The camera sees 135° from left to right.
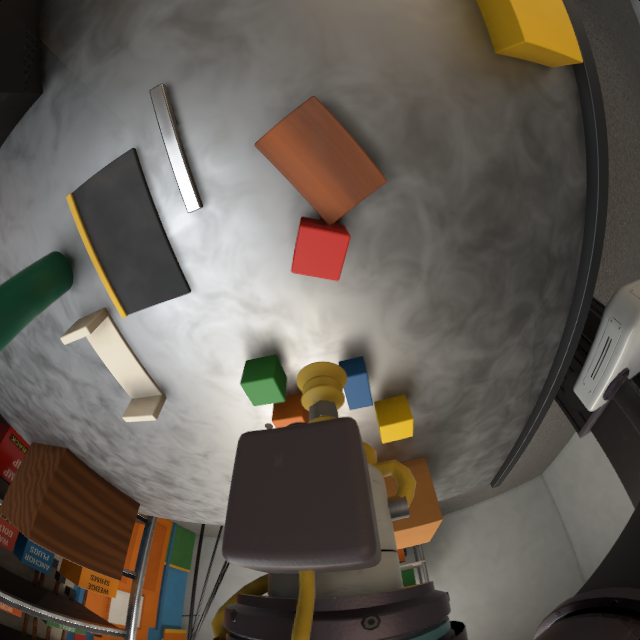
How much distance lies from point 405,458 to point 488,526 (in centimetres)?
492.8

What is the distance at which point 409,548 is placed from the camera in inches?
126.81

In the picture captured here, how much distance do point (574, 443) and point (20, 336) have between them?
5.28 meters

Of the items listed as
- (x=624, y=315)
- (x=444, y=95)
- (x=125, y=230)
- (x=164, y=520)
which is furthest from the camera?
(x=164, y=520)

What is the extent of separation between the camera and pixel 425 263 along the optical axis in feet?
0.83

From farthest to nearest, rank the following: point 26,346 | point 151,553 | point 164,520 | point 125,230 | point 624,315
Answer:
point 164,520 > point 151,553 > point 26,346 > point 624,315 > point 125,230

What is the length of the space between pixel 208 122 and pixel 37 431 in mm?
980

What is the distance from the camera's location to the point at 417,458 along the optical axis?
462 mm

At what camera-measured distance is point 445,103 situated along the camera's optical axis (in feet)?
0.56

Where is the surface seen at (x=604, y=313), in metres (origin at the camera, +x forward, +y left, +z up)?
(0.321, -0.552, 0.013)

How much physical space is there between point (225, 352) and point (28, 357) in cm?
45.5

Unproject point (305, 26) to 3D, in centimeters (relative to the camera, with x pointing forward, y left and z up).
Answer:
(13.1, 1.2, 24.4)

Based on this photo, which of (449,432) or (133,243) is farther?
(449,432)

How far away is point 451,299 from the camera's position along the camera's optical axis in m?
0.28

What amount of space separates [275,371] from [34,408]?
0.72 m

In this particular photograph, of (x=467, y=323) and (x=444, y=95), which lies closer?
(x=444, y=95)

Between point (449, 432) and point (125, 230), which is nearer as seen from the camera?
point (125, 230)

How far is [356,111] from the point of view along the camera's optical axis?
178 mm

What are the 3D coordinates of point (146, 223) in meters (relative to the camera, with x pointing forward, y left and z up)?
(0.212, 0.166, 0.092)

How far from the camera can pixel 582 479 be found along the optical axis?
2195 millimetres

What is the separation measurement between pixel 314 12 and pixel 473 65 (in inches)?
5.90

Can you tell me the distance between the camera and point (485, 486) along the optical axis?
9.700 feet

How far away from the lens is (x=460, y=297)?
0.28m
